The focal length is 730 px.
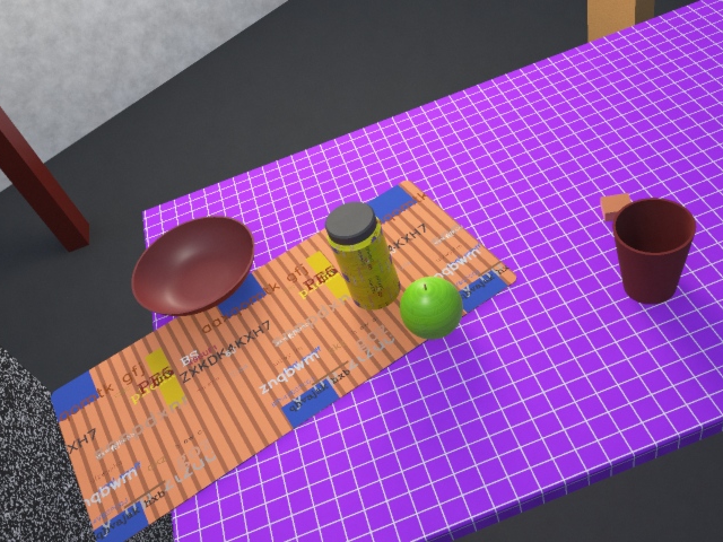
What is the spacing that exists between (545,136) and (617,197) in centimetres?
17.4

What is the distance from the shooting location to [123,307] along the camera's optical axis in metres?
2.335

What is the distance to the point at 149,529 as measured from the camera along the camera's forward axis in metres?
1.573

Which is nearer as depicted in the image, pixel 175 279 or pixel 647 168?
pixel 647 168

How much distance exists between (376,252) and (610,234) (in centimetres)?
29.4

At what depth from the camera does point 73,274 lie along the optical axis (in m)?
2.502

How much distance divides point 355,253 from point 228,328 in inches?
8.81

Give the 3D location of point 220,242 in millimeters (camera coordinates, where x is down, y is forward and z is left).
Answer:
(-40, 1026, 196)

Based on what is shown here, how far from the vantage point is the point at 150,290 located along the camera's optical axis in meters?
0.987

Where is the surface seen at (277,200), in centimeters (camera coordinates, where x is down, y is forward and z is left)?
(-10.4, 108.0, 12.4)

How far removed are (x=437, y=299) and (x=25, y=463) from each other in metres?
0.795

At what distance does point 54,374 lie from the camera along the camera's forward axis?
2220mm

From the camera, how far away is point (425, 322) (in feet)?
2.621

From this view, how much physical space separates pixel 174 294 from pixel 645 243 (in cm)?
60.4

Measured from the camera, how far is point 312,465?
778mm

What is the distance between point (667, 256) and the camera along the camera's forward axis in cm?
72.4

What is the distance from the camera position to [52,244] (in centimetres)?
264.2

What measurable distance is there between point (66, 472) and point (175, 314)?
22.85 inches

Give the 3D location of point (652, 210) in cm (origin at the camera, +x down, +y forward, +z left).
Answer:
(-6.6, 78.0, -31.6)
